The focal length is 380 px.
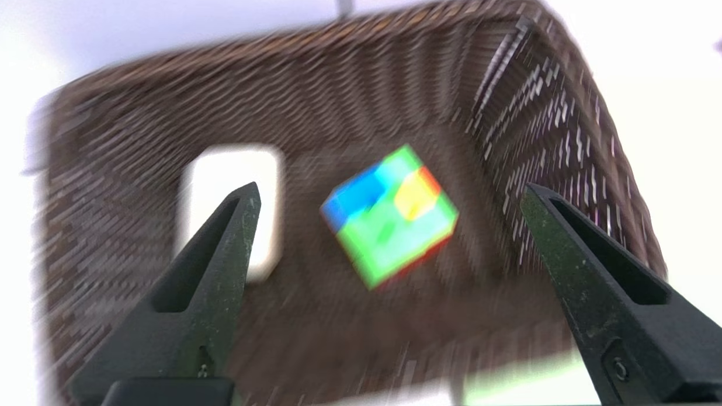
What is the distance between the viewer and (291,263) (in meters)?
0.277

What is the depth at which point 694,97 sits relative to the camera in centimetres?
31.1

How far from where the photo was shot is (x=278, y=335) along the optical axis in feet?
0.804

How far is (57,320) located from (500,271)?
10.30 inches

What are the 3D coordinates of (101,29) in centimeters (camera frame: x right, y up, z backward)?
(-15.0, 10.0, -21.8)

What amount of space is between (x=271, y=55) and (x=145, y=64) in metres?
0.074

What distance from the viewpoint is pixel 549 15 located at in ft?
0.718

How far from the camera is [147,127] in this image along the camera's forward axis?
9.73 inches

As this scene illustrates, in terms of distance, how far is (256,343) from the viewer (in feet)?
0.776

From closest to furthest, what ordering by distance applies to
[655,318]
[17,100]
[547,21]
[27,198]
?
[655,318] → [547,21] → [17,100] → [27,198]

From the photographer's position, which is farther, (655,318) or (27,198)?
(27,198)

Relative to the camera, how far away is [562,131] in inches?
8.62

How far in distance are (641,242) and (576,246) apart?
0.119 m

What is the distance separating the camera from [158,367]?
0.213 feet

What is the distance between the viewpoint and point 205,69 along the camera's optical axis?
22.3 cm

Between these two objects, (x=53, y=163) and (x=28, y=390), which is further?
(x=28, y=390)

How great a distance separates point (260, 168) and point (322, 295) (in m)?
0.105

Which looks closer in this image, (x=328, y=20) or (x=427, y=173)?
(x=328, y=20)

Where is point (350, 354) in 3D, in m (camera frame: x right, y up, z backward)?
(-0.005, -0.078, -0.194)

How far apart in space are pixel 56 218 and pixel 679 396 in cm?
24.8

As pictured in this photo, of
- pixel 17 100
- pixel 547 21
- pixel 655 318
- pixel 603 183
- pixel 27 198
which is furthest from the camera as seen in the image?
pixel 27 198

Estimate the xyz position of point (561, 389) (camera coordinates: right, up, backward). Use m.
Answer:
(0.135, -0.126, -0.248)

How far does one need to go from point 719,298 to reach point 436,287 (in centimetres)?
19.9
